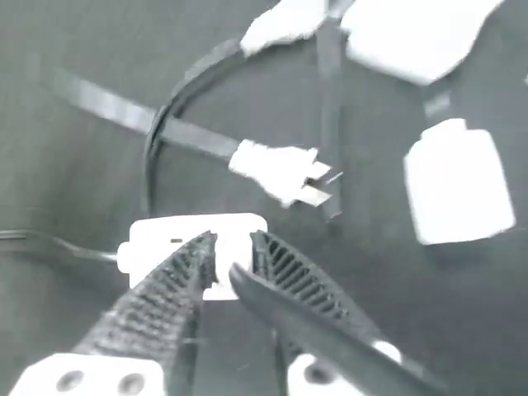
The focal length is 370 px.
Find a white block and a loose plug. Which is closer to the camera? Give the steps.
White block: at (156, 247), depth ≈ 14.5 cm
Loose plug: at (280, 169), depth ≈ 19.0 cm
Compare the depths: 14.5 < 19.0
Closer to the camera: white block
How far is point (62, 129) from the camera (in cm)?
21.4
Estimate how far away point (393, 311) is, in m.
0.185
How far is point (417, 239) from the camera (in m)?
0.191
